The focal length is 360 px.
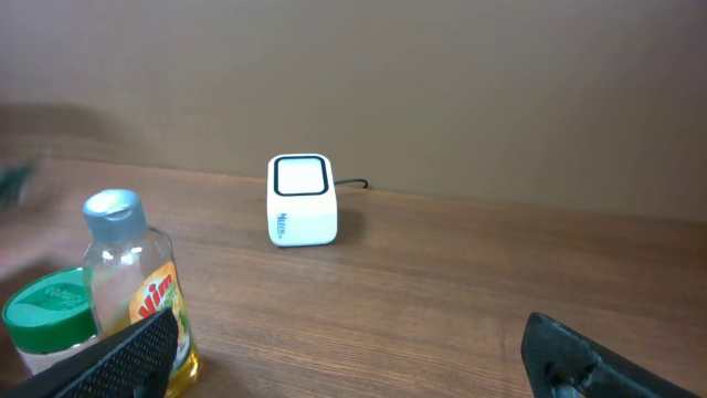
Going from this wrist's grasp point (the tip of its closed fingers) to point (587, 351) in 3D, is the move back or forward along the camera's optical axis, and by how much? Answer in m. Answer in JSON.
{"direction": "back", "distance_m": 0.024}

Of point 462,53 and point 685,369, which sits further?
point 462,53

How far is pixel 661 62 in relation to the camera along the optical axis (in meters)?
0.48

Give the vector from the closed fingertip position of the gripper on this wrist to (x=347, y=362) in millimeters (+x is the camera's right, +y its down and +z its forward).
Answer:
(-2, 109, 218)

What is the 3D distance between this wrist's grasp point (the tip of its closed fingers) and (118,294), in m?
0.20

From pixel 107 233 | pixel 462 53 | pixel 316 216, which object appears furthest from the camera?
pixel 462 53

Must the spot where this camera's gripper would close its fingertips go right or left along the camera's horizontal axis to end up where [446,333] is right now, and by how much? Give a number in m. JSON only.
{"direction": "right", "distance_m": 0.094}

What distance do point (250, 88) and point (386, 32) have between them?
24.9cm

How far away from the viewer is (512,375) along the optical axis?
11.97 inches

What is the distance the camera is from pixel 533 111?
54.2 cm

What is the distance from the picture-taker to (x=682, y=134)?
1.688 ft

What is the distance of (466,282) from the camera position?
416mm

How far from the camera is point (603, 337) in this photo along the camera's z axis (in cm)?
34.4

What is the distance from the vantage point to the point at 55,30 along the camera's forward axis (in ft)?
2.12

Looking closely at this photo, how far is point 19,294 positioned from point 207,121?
1.504 ft

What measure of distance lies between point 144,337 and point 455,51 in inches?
21.71

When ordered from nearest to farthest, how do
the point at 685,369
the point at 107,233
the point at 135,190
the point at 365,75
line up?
the point at 107,233 → the point at 685,369 → the point at 365,75 → the point at 135,190

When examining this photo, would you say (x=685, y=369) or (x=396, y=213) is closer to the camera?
(x=685, y=369)

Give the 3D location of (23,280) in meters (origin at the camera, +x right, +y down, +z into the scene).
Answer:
(-0.371, 0.094, 0.404)

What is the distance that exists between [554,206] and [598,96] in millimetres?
183

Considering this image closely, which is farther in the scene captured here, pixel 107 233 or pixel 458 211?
pixel 458 211

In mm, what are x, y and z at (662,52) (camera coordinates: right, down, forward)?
(420, -195, 477)

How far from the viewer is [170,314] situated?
0.09 metres

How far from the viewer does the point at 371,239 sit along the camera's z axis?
1.637ft

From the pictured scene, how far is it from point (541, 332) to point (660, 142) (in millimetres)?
613

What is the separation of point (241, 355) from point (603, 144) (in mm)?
578

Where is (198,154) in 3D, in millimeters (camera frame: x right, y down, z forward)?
(-296, -85, 698)
